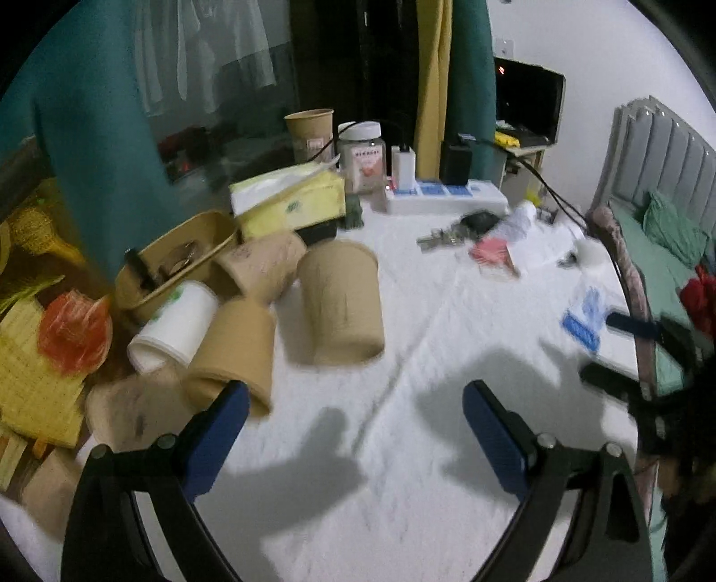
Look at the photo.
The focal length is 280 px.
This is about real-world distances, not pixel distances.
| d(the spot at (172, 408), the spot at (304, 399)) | 4 in |
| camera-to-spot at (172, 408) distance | 6 in |
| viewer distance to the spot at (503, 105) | 42 in |
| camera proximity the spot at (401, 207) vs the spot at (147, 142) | The spot at (147, 142) |
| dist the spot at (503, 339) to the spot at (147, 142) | 17 in |
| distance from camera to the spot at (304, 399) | 8 in |
